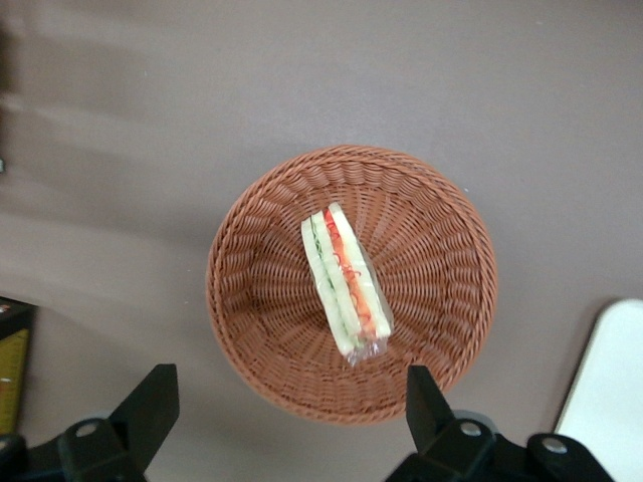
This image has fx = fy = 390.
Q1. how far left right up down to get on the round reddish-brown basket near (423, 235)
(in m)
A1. 0.121 meters right, then 0.020 meters up.

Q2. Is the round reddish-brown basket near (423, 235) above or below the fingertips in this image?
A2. Above.

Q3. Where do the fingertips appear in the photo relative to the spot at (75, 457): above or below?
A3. Above.

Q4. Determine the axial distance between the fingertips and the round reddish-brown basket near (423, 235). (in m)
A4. 0.266 meters.

